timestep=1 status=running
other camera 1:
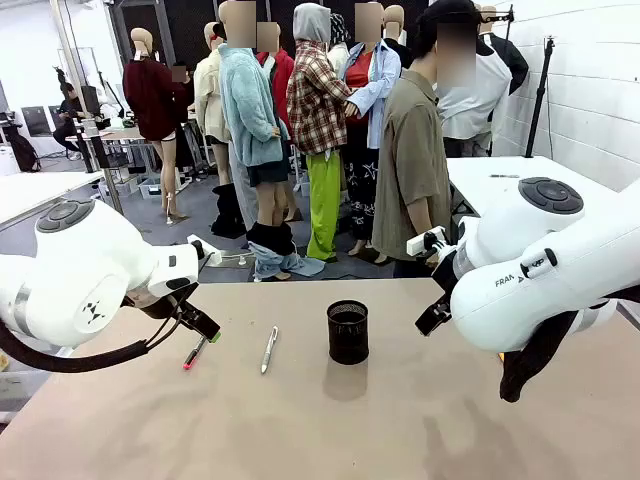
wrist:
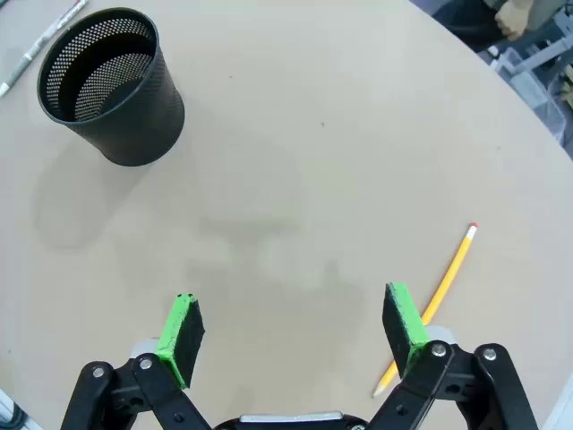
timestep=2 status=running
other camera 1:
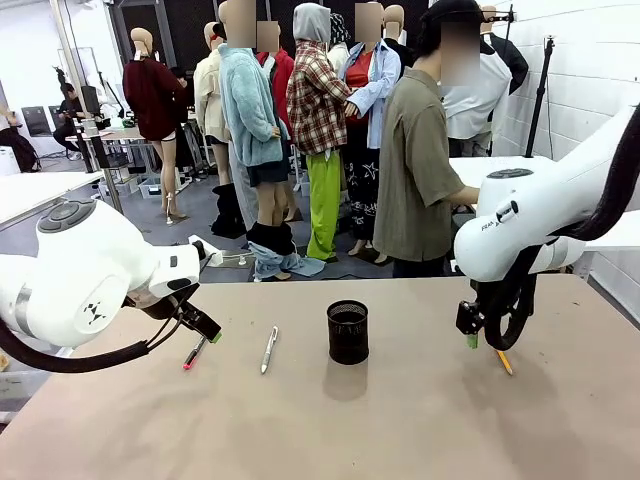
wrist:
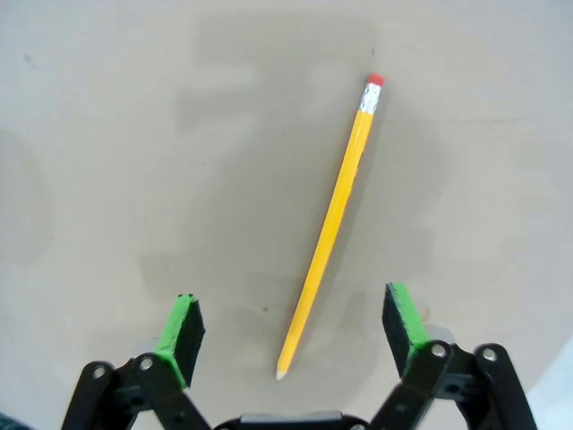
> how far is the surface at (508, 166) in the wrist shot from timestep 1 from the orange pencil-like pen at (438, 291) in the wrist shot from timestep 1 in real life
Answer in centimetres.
around 16.8cm
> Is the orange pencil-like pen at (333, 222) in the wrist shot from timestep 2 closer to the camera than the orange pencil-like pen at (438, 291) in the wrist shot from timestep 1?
yes
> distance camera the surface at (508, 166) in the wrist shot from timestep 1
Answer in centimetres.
around 29.9cm
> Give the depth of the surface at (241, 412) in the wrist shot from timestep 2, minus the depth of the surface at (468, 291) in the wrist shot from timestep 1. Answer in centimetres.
-5.7cm
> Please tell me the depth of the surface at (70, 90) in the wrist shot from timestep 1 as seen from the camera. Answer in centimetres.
around 17.9cm
